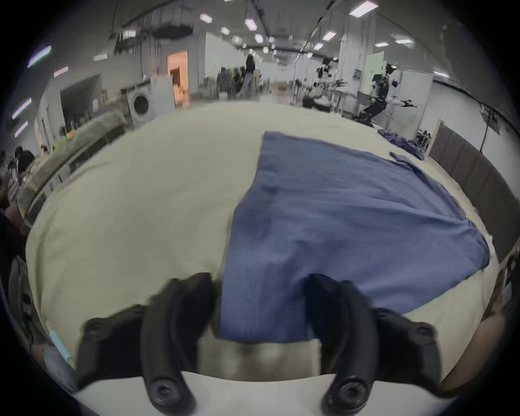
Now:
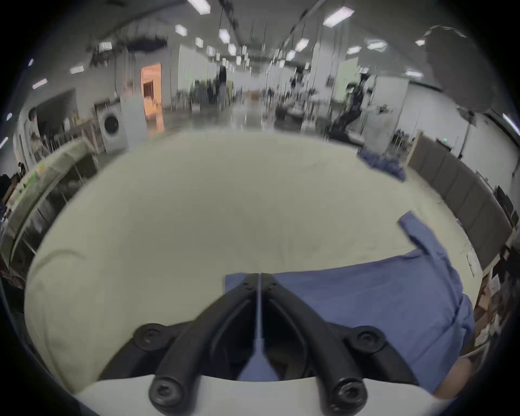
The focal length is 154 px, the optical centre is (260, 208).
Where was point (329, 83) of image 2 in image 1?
[356, 75]
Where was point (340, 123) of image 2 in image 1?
[366, 114]
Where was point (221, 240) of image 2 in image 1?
[252, 138]
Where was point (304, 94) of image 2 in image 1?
[331, 85]
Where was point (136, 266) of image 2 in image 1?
[175, 149]
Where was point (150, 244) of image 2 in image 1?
[190, 140]
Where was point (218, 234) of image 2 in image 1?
[250, 136]
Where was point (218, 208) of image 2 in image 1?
[250, 127]
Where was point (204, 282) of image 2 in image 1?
[235, 152]
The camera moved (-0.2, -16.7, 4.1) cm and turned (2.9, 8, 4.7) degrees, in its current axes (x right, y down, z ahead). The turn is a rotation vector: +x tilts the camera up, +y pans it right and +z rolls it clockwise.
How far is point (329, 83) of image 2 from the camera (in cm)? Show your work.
Same point in image 1: (356, 75)
Lens distortion: too large to triangulate
Depth ≈ 402.4 cm
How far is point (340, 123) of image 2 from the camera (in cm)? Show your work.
Same point in image 1: (366, 114)
Lens distortion: too large to triangulate
Depth ≈ 213.3 cm
